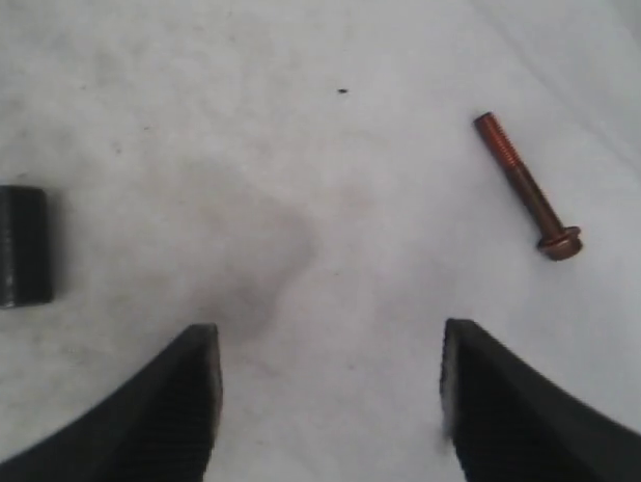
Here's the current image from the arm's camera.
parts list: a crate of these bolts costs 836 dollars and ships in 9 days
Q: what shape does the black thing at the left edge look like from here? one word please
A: rectangular
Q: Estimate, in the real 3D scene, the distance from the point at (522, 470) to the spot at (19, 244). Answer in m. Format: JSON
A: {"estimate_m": 0.132}
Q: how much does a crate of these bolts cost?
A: 836 dollars
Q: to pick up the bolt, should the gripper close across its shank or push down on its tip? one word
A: shank
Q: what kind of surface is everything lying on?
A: it's a pale, whitish surface with grey smudges and small dark specks.
